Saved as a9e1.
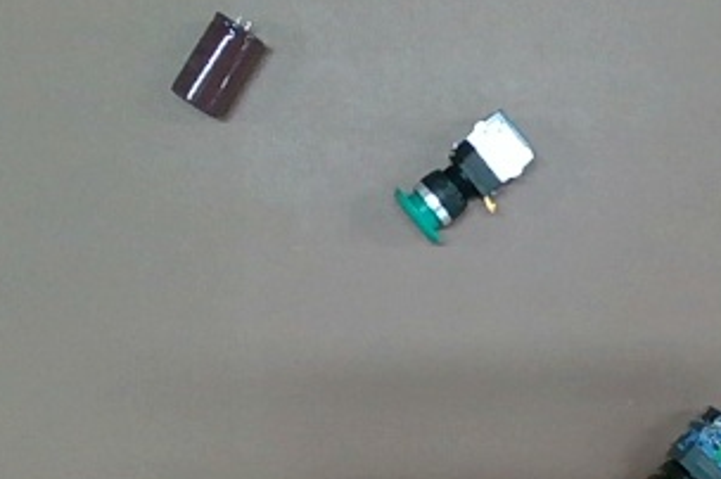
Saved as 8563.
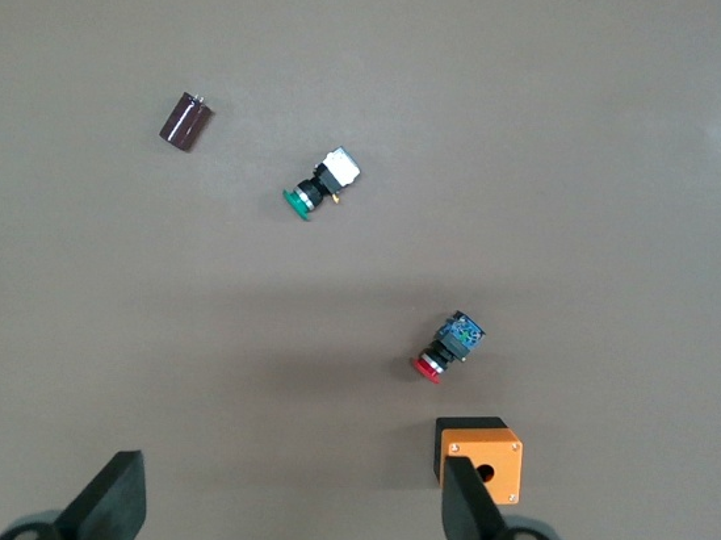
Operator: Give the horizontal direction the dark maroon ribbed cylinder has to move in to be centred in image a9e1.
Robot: right
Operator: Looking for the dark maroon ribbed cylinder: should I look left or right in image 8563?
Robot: left
